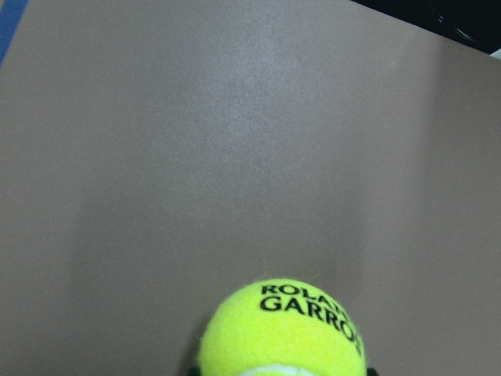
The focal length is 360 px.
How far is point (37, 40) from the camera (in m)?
0.18
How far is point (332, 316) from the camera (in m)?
0.14
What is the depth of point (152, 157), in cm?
18.7
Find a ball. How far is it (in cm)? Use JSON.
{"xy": [279, 327], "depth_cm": 13.3}
